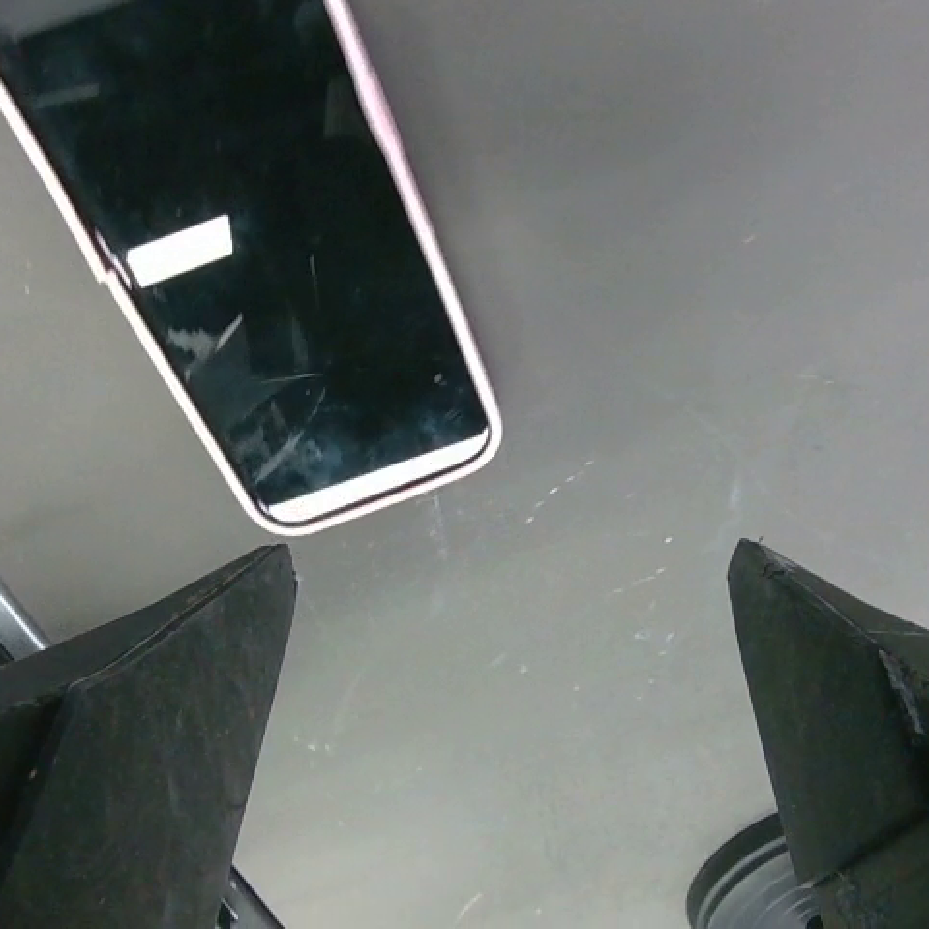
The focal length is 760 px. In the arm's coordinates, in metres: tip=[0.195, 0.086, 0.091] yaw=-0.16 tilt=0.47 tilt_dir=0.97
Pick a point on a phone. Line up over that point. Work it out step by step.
Phone: pixel (211, 144)
Spot straight below the gripper: (456, 427)
Gap right in the image ≈ -0.055 m
Gap up in the image ≈ 0.074 m
Image right, in the arm's axes = (cos(yaw), sin(yaw)) = (cos(-0.16), sin(-0.16)) = (0.987, -0.159)
Image up, in the arm's axes = (-sin(yaw), cos(yaw)) = (0.159, 0.987)
Move = gap right × image right + gap up × image up = -0.055 × (0.987, -0.159) + 0.074 × (0.159, 0.987) = (-0.043, 0.082) m
New position = tip + move = (0.195, 0.086) + (-0.043, 0.082) = (0.152, 0.168) m
Length of the move = √((-0.043)² + 0.082²) = 0.093 m
Lined up before the move (within 0.02 m)? 0.093 ≥ 0.02, so no
